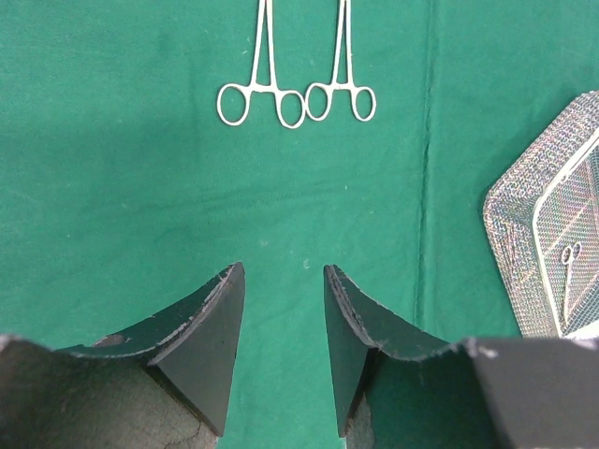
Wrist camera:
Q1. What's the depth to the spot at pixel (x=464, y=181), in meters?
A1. 0.399 meters.

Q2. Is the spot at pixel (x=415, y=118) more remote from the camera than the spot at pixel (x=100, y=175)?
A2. Yes.

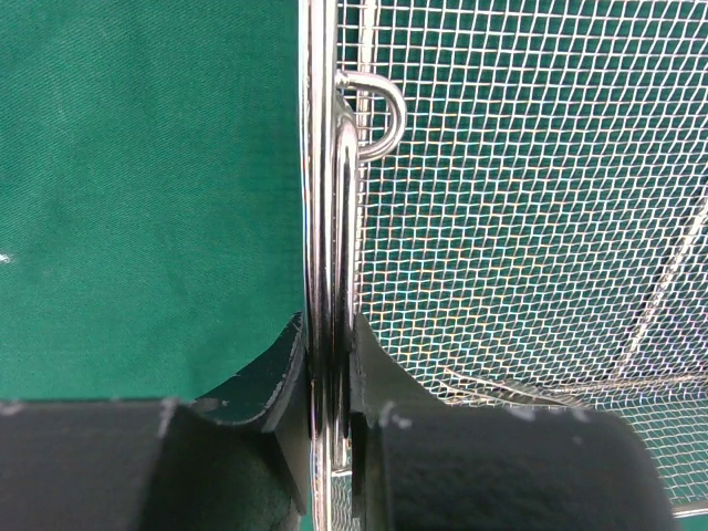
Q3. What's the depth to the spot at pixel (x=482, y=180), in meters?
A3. 0.170 meters.

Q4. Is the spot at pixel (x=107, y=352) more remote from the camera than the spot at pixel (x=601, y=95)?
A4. Yes.

